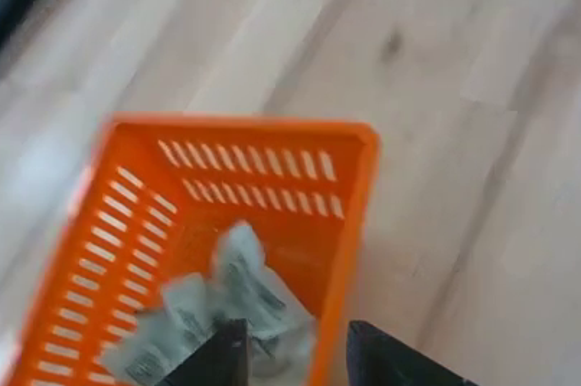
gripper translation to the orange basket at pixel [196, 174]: Left: 4 cm, then up: 2 cm, then forward: 11 cm
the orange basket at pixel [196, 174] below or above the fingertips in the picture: Above
